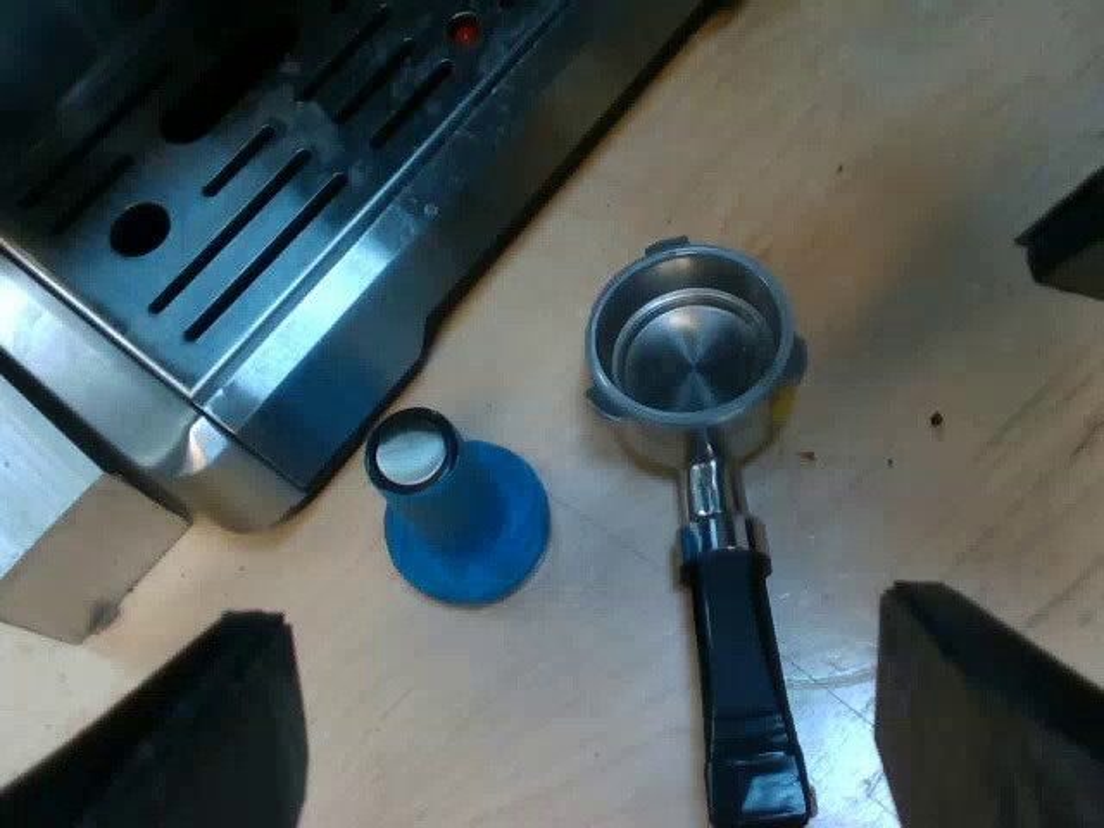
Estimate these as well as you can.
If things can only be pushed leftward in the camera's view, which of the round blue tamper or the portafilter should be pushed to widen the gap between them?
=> the round blue tamper
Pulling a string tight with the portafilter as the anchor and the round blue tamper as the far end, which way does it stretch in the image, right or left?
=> left
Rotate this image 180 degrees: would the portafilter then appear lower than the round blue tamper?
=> yes
